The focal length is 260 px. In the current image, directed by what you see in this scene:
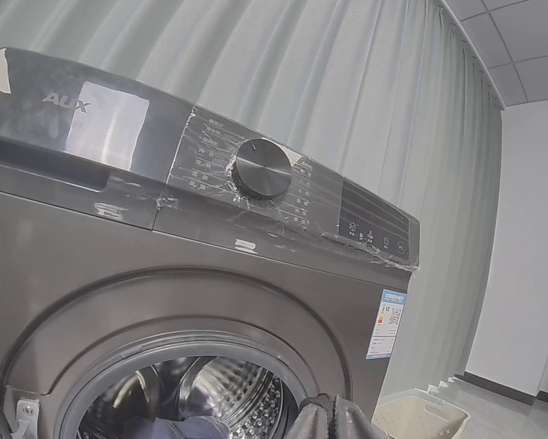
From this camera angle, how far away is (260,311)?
0.272 m

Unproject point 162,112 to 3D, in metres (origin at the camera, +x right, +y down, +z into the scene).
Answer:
(-0.101, -0.096, 0.226)

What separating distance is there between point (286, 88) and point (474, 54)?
2.259 m

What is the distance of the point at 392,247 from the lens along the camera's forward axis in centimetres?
34.3

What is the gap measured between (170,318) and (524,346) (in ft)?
8.518

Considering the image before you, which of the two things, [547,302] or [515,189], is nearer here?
[547,302]

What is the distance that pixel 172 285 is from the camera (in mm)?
235

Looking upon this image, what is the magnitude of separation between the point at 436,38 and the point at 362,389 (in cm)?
222.8

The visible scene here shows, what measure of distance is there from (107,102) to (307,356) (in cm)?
34.3

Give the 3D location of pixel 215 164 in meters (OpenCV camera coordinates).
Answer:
(-0.054, -0.050, 0.240)

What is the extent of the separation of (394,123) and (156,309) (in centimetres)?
130.3

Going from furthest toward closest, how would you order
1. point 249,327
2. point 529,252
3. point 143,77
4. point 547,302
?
point 529,252, point 547,302, point 143,77, point 249,327

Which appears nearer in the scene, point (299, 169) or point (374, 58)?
point (299, 169)

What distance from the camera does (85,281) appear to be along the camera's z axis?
0.193 m

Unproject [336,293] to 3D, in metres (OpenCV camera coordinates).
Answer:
(0.075, 0.090, 0.304)

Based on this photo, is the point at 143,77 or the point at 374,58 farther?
the point at 374,58

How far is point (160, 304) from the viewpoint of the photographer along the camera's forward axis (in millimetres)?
230

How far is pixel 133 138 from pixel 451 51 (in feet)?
7.797

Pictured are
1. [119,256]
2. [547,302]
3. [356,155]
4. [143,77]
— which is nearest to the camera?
[119,256]

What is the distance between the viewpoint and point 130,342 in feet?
0.703

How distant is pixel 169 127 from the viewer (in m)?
0.227

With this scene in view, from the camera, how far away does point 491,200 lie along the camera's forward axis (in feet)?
6.103

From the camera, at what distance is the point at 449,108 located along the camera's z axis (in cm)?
149.6
